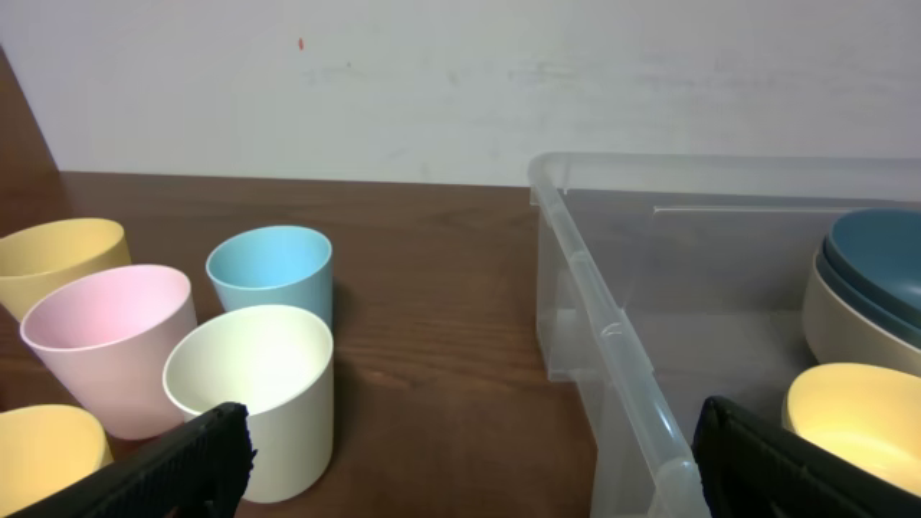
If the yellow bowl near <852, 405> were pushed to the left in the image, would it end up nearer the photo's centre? yes
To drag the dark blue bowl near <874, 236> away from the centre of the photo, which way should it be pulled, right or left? right
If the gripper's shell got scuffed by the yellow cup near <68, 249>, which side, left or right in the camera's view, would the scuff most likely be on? left
